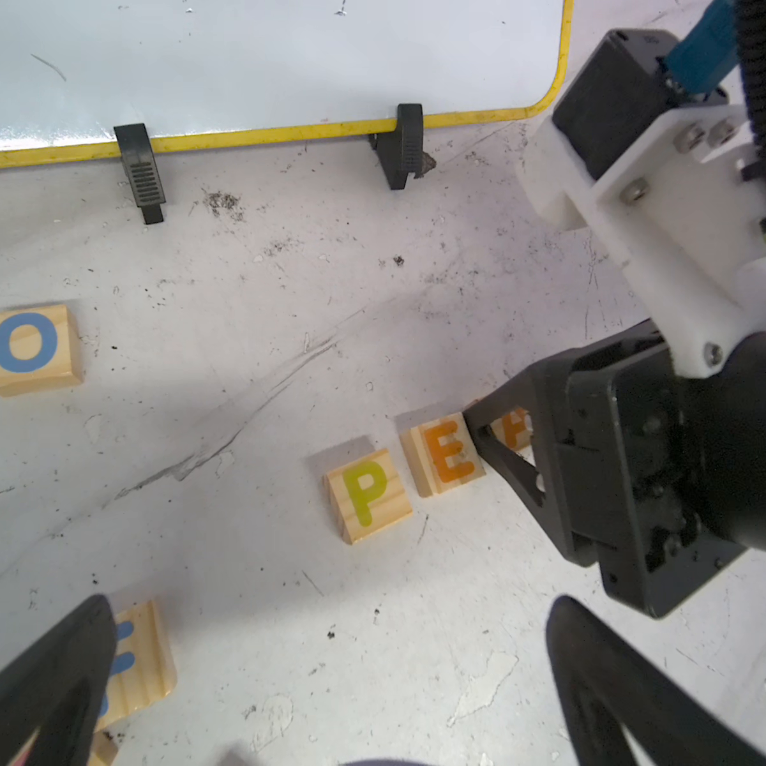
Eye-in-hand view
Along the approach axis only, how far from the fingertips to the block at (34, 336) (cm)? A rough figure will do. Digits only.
10

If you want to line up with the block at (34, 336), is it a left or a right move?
left

